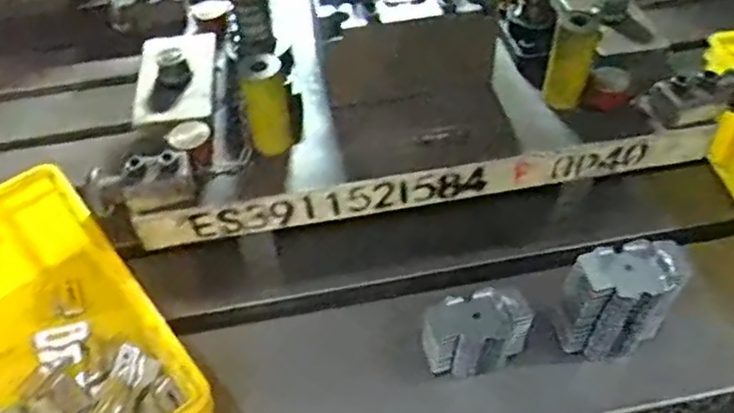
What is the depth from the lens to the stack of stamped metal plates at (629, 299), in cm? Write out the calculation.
Edge pixels: (563, 282), (687, 281)
Actual size across the view ≈ 11.3 cm
Size in the image = sqrt((687 - 563)^2 + (282 - 281)^2) = 124 px
Focal length ≈ 670 px
Distance = focal length * actual size / size in the image = 670 * 11.3 / 124 = 61.1 cm
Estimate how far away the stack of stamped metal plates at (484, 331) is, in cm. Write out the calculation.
Edge pixels: (422, 326), (531, 326)
Actual size across the view ≈ 10.2 cm
Size in the image = 531 - 422 = 109 px
Distance = focal length * actual size / size in the image = 670 * 10.2 / 109 = 62.7 cm
